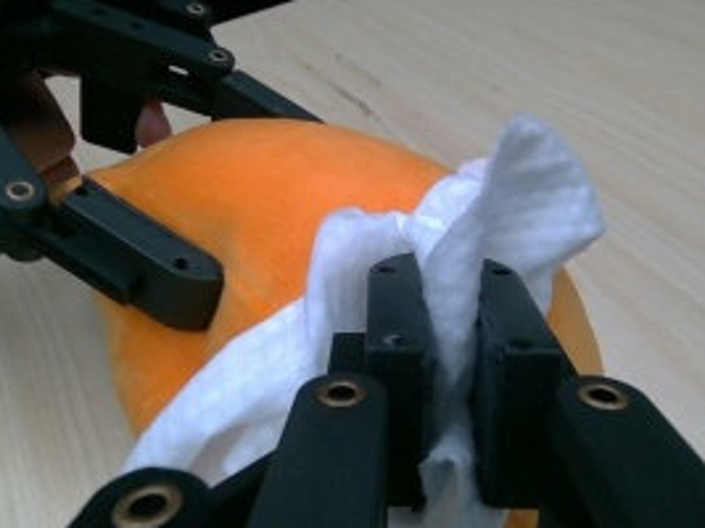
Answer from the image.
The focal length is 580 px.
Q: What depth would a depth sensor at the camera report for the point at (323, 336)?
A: Its depth is about 96 mm.
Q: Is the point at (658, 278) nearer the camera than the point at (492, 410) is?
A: No.
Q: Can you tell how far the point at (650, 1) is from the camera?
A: Estimated at 441 mm.
